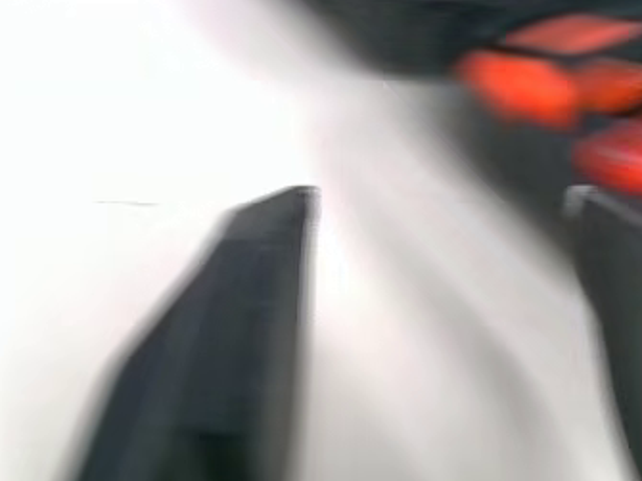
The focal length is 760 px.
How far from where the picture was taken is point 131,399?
2.87 inches

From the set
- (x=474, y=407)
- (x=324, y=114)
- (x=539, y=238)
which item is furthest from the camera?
(x=324, y=114)

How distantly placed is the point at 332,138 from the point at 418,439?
89mm

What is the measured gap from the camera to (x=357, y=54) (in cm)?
22.4

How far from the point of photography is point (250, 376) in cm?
7.1

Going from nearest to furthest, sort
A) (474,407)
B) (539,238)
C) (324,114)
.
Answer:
(474,407)
(539,238)
(324,114)

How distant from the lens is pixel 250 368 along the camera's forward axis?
0.071 meters

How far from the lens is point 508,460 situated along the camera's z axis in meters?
0.129

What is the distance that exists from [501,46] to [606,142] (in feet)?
0.139

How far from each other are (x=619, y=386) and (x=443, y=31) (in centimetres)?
13.5

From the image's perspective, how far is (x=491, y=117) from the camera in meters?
0.182

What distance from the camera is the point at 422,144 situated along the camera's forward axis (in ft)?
0.637

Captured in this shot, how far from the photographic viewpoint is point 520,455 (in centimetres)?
13.0

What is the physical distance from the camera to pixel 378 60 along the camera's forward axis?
21.9 centimetres

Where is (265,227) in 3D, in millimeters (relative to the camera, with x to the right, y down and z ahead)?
(-7, -2, 92)

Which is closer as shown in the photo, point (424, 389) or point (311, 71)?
point (424, 389)

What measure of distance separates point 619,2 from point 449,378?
13.1 cm

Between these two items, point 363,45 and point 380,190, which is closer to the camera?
point 380,190

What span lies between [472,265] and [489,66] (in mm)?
56

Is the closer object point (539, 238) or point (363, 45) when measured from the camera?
point (539, 238)

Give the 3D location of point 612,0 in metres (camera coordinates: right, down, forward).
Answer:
(0.084, -0.070, 0.208)

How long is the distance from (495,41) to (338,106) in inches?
1.81

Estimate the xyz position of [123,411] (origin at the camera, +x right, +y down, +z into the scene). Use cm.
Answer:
(-1.8, 1.6, 7.3)
